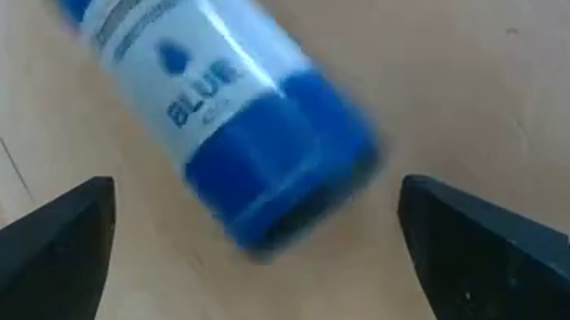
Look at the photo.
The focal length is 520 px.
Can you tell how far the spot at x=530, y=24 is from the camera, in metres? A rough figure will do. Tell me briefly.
The z-distance from the camera to the spot at x=530, y=24 is 0.11 metres.
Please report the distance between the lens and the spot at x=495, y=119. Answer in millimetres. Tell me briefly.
Measured from the camera, the spot at x=495, y=119 is 110 millimetres away.
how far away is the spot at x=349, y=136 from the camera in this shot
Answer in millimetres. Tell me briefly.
In this image, the depth of the spot at x=349, y=136 is roughly 88 millimetres.
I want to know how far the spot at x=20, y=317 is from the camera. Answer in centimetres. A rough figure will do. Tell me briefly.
In camera coordinates, the spot at x=20, y=317 has a depth of 6 centimetres.
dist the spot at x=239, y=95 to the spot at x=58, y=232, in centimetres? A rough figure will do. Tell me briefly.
A string stretched from the spot at x=239, y=95 to the spot at x=58, y=232 would measure 4 centimetres.
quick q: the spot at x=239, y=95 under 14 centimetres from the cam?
Yep.
